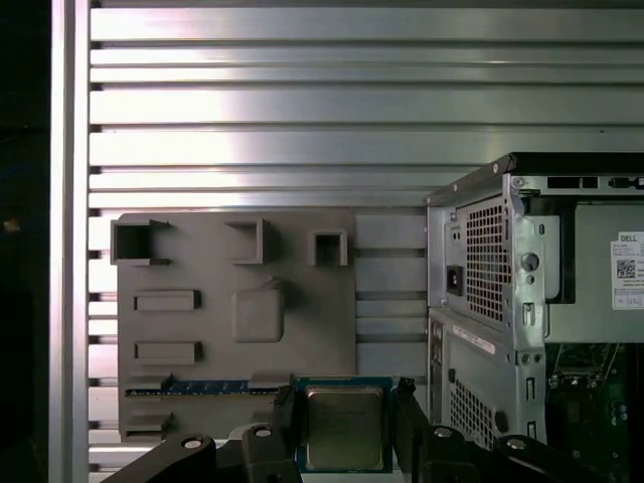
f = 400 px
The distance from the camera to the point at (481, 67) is 37.7 cm.
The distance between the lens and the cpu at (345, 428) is 15.0 cm.
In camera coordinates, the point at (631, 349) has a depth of 35.5 cm.
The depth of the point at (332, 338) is 36.7 cm.
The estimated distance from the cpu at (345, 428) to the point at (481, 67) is 36.0 cm.
